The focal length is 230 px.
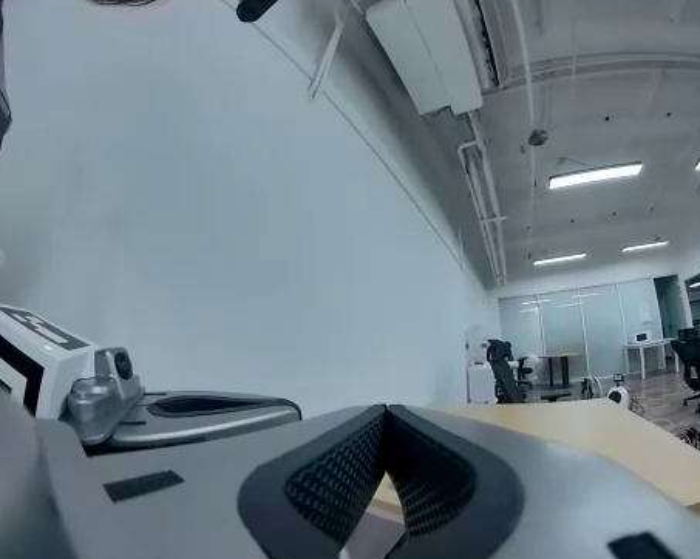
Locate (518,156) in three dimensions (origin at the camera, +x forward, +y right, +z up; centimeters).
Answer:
(240.5, 216.6, 168.9)

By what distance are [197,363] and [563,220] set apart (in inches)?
222.24

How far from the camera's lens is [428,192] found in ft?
6.95

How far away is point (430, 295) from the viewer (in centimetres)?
164.4

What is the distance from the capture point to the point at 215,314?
1.625 ft

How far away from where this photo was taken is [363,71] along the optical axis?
134.4 cm

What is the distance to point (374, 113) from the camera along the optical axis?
138.1 cm

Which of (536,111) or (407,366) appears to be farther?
(536,111)

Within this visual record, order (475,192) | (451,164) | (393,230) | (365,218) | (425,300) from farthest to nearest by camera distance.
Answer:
1. (451,164)
2. (475,192)
3. (425,300)
4. (393,230)
5. (365,218)

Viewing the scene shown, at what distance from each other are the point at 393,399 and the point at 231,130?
117.8cm

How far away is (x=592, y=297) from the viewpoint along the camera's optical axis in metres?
3.25

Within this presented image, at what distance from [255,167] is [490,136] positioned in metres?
2.86

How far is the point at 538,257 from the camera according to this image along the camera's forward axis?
4175mm

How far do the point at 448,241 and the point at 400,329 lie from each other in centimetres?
159.7

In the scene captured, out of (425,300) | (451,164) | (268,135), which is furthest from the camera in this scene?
(451,164)

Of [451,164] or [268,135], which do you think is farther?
[451,164]

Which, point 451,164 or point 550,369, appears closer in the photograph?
point 451,164

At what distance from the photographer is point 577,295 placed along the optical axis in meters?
3.48

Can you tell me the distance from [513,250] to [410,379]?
16.256ft

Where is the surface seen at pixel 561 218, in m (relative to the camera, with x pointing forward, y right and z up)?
(3.416, 4.132, 1.284)

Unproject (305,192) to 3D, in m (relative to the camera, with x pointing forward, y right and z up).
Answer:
(0.766, -0.154, 0.290)

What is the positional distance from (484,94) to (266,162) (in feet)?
7.49

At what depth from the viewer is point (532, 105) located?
1.29 m
